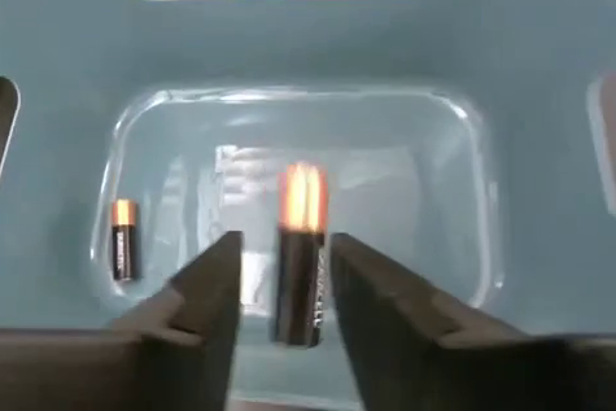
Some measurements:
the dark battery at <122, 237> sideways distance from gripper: Left by 8.7 centimetres.
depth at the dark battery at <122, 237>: 25.5 centimetres.
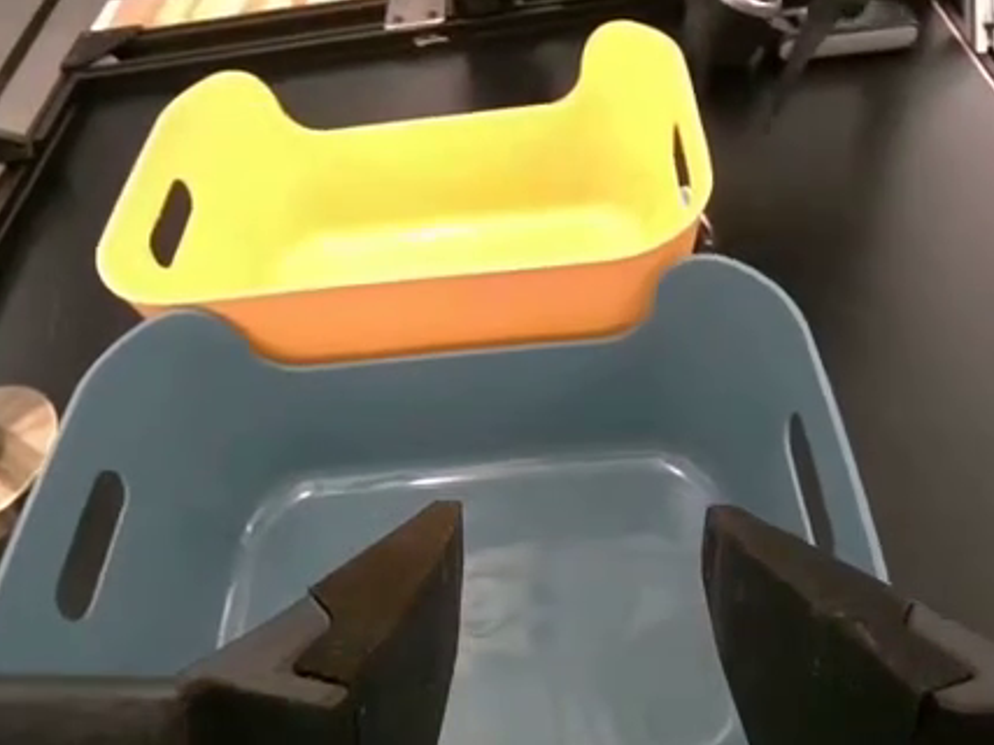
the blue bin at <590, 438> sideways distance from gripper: Right by 2.6 centimetres.
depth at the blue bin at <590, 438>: 38.3 centimetres.
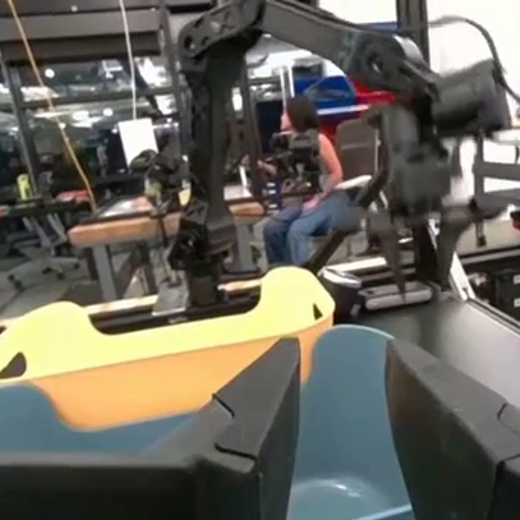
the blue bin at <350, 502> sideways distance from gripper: Right by 2.6 centimetres.
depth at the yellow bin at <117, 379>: 33.7 centimetres.
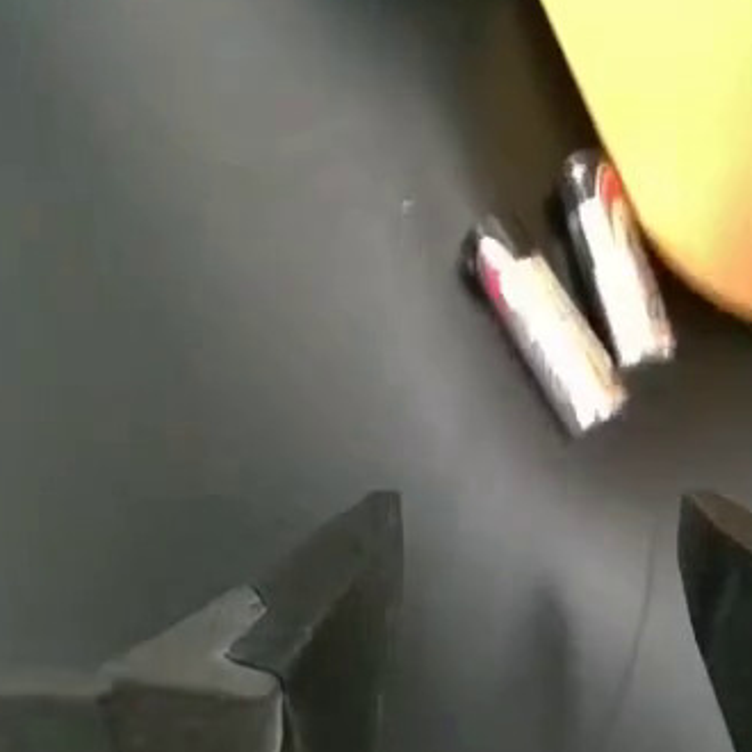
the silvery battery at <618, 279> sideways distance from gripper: Right by 2.5 centimetres.
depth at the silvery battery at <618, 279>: 16.5 centimetres.
